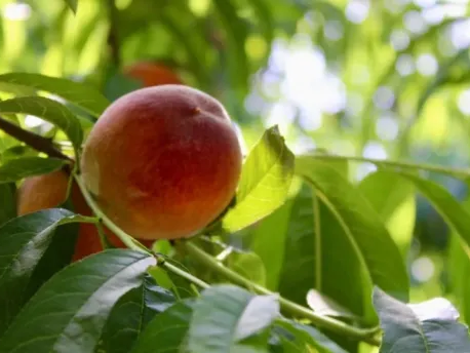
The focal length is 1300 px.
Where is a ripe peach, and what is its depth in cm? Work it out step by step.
Position in the image: (163, 161)
Opposite edges: (95, 196), (231, 124)
Size in pixels = sqrt((231 - 95)^2 + (196 - 124)^2) = 154 px
Real size ≈ 7.1 cm
Depth = focal length * real size / size in pixels = 1300 * 7.1 / 154 = 59.9 cm
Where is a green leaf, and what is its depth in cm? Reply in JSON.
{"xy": [46, 85], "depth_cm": 64.7}
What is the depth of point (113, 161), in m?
0.59
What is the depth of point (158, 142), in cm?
59.6
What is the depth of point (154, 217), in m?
0.60
